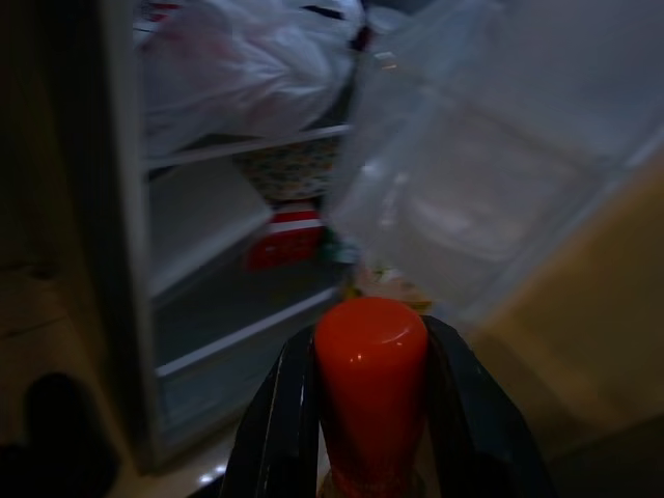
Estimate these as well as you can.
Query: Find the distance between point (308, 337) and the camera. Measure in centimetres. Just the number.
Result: 9.2
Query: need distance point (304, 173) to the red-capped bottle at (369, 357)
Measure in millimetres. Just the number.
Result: 551
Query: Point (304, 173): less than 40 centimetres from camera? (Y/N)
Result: N
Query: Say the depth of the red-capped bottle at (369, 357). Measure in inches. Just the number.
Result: 3.2
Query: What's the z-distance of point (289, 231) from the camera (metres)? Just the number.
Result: 0.613
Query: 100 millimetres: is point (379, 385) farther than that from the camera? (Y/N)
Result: N
